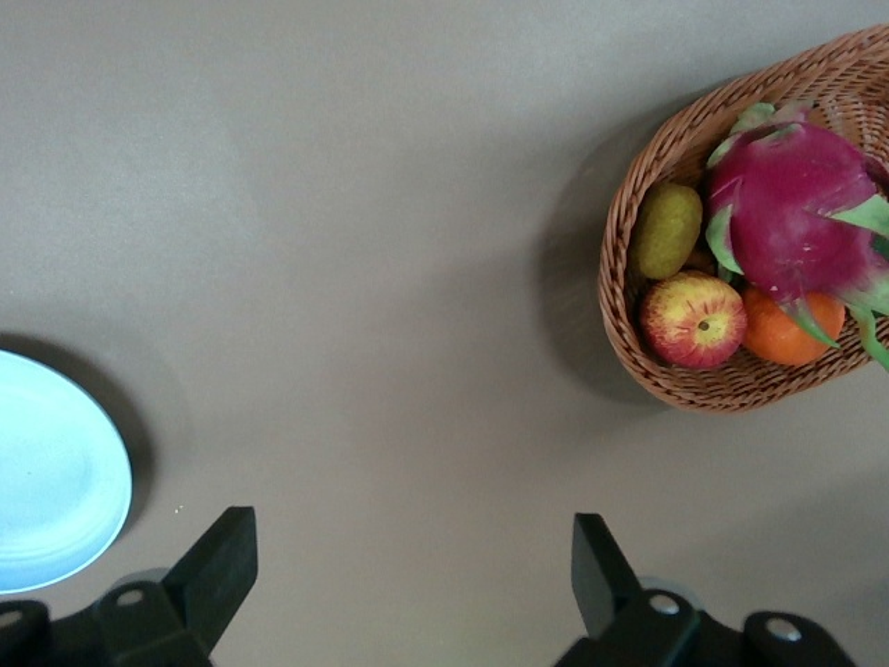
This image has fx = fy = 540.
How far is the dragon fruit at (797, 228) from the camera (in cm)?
35.9
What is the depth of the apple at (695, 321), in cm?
38.8
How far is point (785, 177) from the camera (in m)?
0.34
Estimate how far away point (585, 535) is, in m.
0.14
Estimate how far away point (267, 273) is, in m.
0.40
